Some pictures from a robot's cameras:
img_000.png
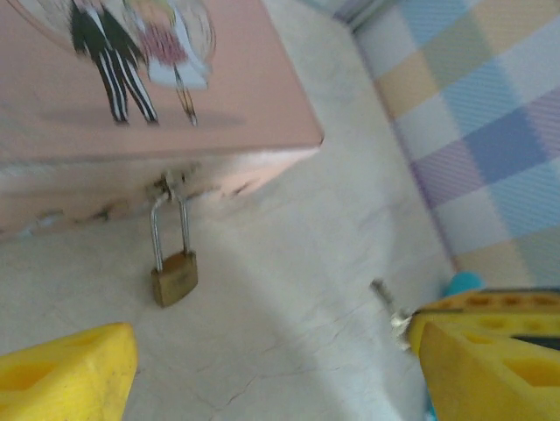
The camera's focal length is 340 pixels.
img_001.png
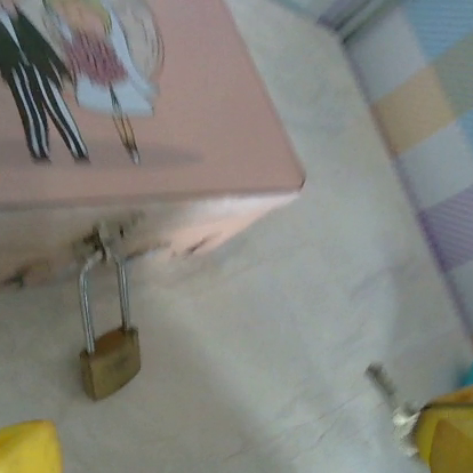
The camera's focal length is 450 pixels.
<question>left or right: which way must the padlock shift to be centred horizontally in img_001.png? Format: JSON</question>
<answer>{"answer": "right"}</answer>
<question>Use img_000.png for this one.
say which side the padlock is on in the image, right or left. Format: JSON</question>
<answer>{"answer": "left"}</answer>
